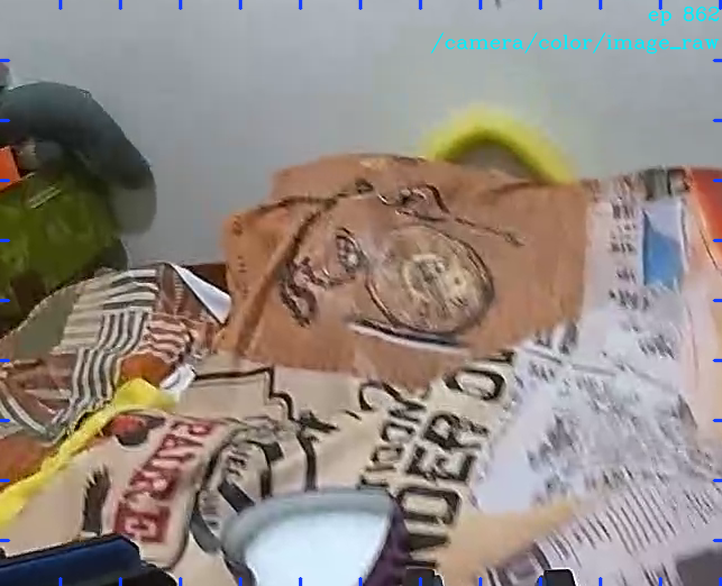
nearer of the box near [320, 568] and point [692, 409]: The box near [320, 568]
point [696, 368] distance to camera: 46 centimeters
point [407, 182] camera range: 79 centimeters
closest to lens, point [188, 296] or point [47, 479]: Point [47, 479]
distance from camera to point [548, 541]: 31 centimeters
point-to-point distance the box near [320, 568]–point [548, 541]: 12 centimeters
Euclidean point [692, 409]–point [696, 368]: 4 centimeters
